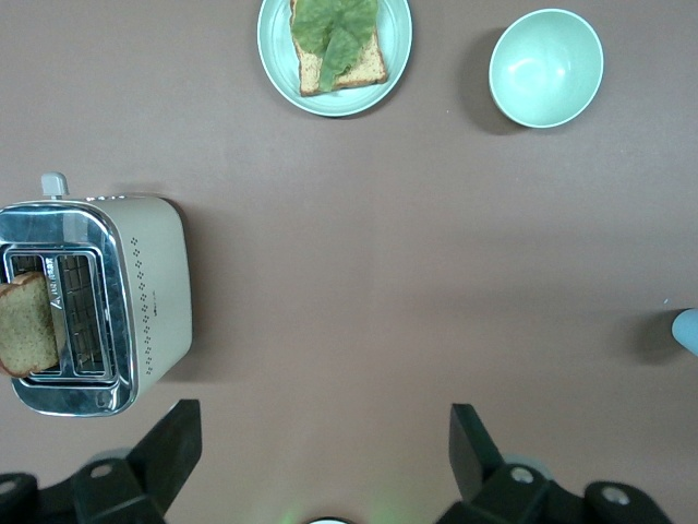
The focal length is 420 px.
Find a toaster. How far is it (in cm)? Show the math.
Position in the image: (110, 253)
Endpoints: (88, 198), (106, 415)
Apparent size = sqrt((106 - 88)**2 + (415 - 198)**2) = 218 px
Physical size ~ 25.7 cm
Distance from the camera = focal length * physical size / apparent size = 420 * 25.7 / 218 = 49.5 cm
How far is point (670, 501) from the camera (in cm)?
67.1
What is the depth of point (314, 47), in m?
0.536
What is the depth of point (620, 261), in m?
0.601
